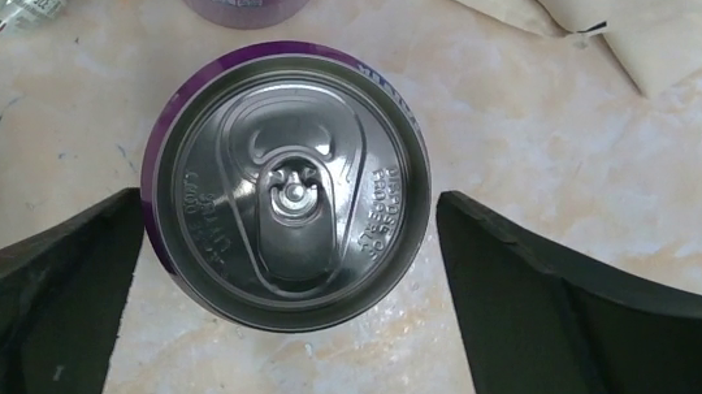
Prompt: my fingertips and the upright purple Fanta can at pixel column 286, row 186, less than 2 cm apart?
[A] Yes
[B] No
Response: [B]

